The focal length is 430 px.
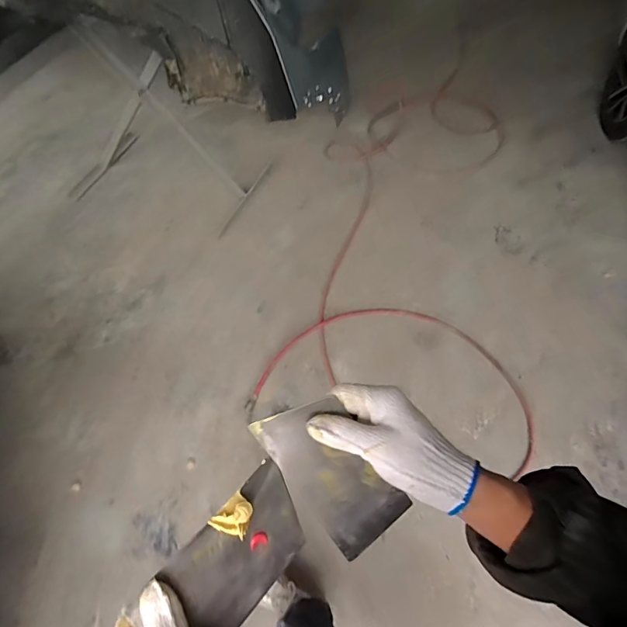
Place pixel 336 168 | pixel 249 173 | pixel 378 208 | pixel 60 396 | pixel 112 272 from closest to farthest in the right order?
pixel 60 396 < pixel 112 272 < pixel 378 208 < pixel 336 168 < pixel 249 173

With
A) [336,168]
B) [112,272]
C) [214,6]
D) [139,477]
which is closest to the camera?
[214,6]

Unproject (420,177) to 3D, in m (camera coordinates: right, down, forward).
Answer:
(0.548, -0.694, 2.203)

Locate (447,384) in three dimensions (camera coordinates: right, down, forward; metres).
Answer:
(0.485, 0.258, 1.567)

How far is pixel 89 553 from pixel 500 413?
1.415 meters

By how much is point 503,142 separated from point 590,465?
1580 millimetres

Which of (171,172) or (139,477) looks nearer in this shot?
(139,477)

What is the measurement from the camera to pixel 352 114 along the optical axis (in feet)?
7.421

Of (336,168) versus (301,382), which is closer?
(301,382)

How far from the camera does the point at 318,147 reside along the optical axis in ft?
7.643

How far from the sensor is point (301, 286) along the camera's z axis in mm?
1847

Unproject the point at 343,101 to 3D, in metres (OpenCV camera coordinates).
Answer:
(0.120, -0.850, 1.730)

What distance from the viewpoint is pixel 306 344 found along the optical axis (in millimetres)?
1672

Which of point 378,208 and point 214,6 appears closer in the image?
point 214,6

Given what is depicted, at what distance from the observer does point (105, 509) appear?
55.93 inches

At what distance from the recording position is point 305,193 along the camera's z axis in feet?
7.002

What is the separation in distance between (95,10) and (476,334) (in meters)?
1.681

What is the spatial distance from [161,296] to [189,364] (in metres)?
0.380

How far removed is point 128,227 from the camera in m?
2.107

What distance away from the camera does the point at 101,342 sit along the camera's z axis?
5.787 feet

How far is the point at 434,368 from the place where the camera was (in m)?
1.593

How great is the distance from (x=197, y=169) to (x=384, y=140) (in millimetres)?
994

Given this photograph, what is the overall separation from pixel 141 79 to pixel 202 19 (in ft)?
2.266
